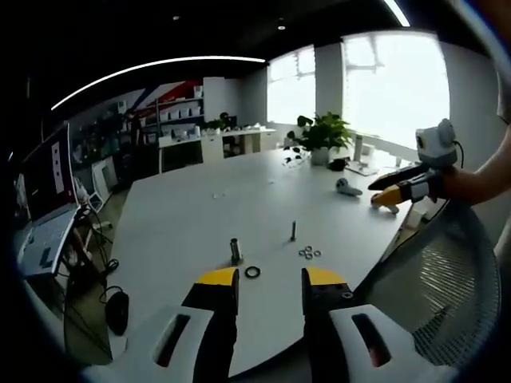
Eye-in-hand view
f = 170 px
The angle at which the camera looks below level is 26°.
